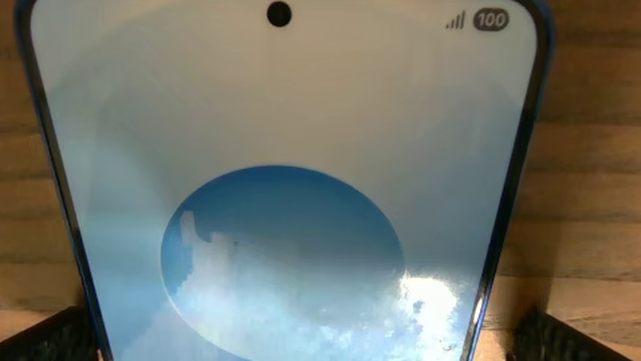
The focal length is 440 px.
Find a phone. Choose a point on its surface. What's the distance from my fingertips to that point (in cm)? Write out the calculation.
Where the fingertips would meet: pixel (307, 337), depth ≈ 9.5 cm
Phone: pixel (286, 113), depth ≈ 6.9 cm
Ahead = object depth − fingertip depth = 6.9 − 9.5 = -2.6 cm
Right of the fingertips ≈ -0.3 cm
Down from the fingertips ≈ -4.5 cm
Straight-line distance = √(ahead² + right² + down²) = √((-2.6)² + (-0.3)² + (-4.5)²) = 5.2 cm
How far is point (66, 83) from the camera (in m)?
0.069
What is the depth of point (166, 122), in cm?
7.1
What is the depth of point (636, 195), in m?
0.080
